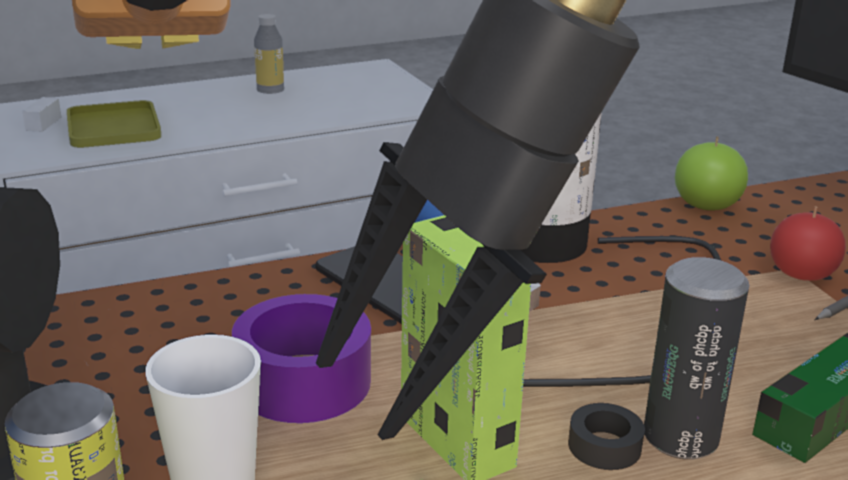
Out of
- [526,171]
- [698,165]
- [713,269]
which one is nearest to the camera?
[526,171]

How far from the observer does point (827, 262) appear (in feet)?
2.97

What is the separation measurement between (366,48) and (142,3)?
367.7cm

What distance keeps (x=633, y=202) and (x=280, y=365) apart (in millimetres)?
2429

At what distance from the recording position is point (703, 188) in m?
1.04

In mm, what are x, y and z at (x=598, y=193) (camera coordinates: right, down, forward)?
(526, -140, 3075)

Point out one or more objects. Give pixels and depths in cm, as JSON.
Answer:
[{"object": "box", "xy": [485, 374], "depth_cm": 63.8}]

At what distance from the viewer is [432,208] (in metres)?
0.94

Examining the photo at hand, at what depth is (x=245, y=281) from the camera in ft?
3.01

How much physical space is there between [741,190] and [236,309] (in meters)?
0.53

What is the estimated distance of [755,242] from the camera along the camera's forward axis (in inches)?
39.73

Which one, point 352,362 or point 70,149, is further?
point 70,149

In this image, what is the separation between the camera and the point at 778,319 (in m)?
0.88

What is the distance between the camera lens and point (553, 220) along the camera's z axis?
3.085 ft

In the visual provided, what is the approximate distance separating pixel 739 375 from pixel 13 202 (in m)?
0.54

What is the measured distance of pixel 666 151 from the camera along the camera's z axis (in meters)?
3.39

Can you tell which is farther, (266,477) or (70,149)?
(70,149)

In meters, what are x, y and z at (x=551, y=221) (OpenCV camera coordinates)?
(0.118, -0.017, 0.941)
